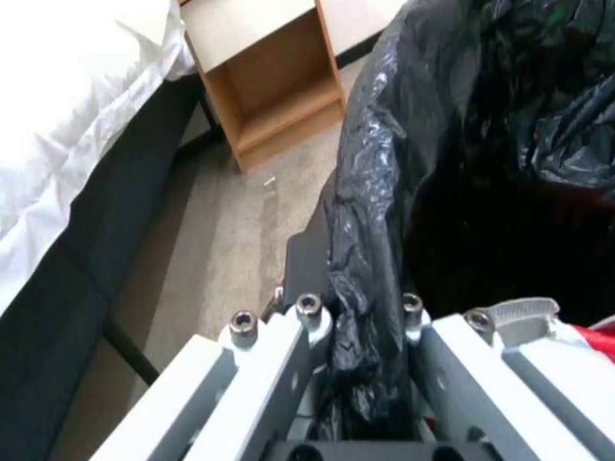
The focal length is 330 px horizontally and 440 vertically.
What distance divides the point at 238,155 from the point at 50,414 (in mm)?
816

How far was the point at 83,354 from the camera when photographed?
46.1 cm

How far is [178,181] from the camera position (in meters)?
1.32

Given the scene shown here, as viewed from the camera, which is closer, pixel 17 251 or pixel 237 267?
pixel 17 251

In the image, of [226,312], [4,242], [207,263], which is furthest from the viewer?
[207,263]

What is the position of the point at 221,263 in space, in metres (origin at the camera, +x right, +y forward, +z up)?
(-0.225, 0.849, -0.065)

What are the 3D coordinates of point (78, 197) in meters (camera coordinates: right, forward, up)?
(-0.377, 0.529, 0.040)

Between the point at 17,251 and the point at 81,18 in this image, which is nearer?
the point at 17,251

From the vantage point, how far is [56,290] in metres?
0.45

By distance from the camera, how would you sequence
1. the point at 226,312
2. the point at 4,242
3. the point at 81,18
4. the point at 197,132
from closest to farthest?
the point at 4,242 → the point at 81,18 → the point at 226,312 → the point at 197,132

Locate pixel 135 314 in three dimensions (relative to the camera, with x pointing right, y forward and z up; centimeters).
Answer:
(-46.0, 86.1, -16.7)

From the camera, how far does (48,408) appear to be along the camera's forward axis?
1.284ft

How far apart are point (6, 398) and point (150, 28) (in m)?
0.60

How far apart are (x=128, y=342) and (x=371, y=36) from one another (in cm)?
122.8

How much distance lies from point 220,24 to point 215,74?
16.8 centimetres

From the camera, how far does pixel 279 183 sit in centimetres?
98.8

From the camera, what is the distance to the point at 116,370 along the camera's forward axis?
29.34 inches

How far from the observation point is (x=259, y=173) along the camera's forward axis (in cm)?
108.7

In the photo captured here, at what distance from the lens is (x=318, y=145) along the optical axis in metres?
1.04

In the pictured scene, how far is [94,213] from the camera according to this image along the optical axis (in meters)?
0.55

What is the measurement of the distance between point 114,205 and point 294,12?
2.093 feet

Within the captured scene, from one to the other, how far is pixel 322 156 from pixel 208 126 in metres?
0.69
